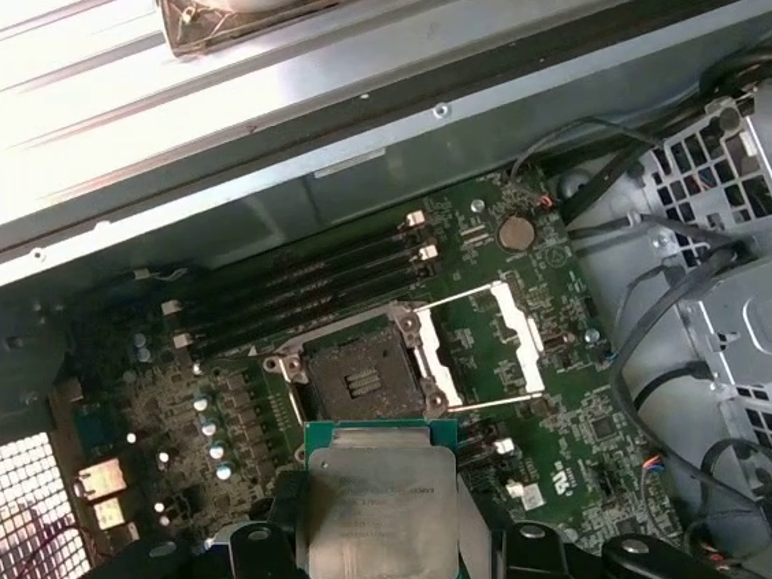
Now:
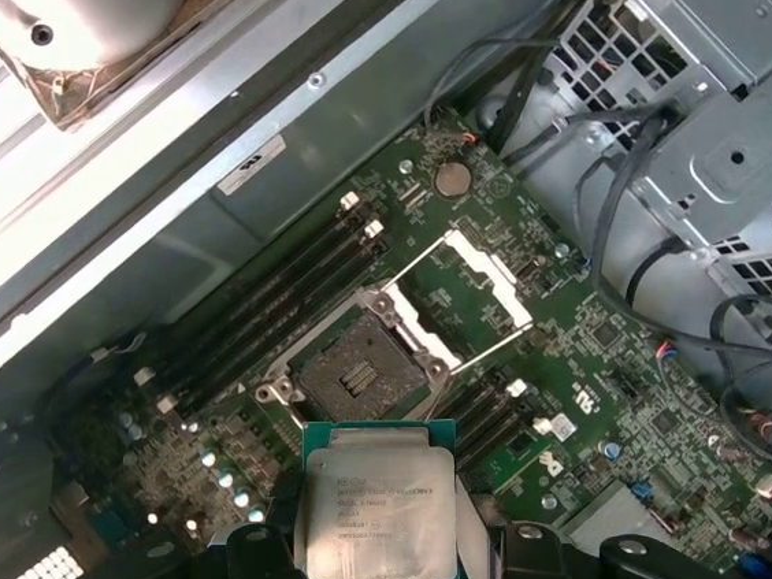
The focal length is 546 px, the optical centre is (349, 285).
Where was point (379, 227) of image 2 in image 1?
[433, 253]
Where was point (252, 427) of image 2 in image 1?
[250, 390]
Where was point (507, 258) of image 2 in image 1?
[539, 323]
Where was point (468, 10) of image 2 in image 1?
[594, 89]
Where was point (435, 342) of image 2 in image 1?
[445, 376]
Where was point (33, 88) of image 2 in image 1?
[165, 8]
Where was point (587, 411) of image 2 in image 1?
[560, 491]
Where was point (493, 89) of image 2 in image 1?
[583, 164]
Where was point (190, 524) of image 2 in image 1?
[163, 456]
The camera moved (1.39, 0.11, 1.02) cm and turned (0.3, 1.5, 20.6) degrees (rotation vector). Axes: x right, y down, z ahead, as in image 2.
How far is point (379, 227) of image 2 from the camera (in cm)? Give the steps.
Match in image 1: (433, 253)
Lens distortion: small
With the camera's turn undone = (433, 253) rotated by (-0.3, -1.5, -20.6) degrees = (403, 231)
Disparity in x = 403 − 379 = 24 px
Pixels from centre = 403 − 349 = 54 px
Depth = (focal length × move right − pixels from centre × move ahead) ÷ disparity = (546 × 1.39 − 54 × 1.02) ÷ 24 = (758.94 − 55.08) ÷ 24 = 703.86 ÷ 24 = 29.3 cm
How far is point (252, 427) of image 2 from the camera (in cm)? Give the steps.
Match in image 1: (250, 390)
Lens distortion: small
With the camera's turn undone = (250, 390) rotated by (-0.3, -1.5, -20.6) degrees = (279, 424)
Disparity in x = 279 − 252 = 27 px
Pixels from centre = 279 − 349 = -70 px
Depth = (focal length × move right − pixels from centre × move ahead) ÷ disparity = (546 × 1.39 − (-70) × 1.02) ÷ 27 = (758.94 − (-71.4)) ÷ 27 = 830.34 ÷ 27 = 30.8 cm
